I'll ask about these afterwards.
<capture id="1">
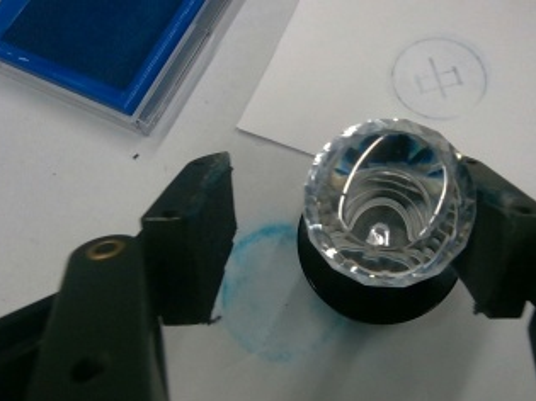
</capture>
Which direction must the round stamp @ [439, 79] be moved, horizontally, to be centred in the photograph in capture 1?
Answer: Left
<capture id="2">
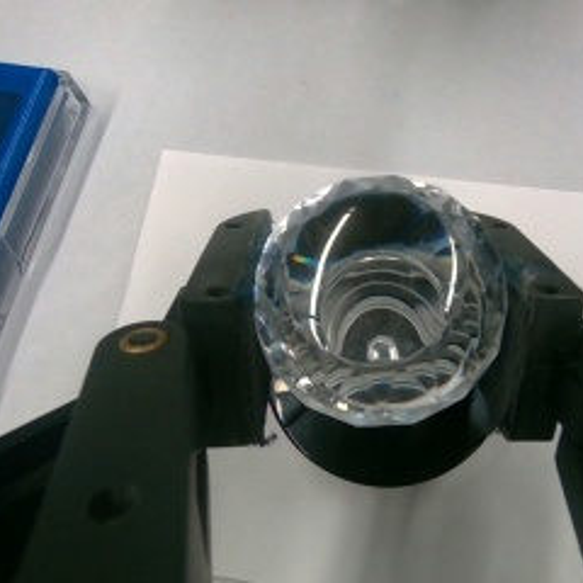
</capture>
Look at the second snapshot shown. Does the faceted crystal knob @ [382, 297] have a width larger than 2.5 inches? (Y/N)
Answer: N
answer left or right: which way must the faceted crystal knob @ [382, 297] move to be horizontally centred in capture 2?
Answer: Left
